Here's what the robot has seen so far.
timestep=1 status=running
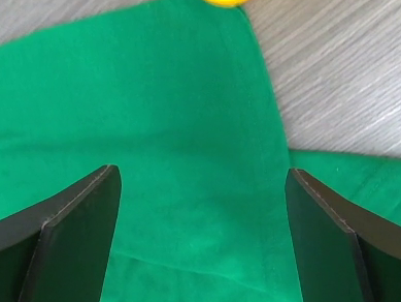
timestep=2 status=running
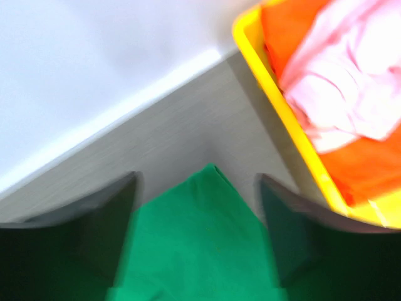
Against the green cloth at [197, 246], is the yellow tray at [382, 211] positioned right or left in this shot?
right
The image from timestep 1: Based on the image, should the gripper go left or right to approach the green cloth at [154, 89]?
left
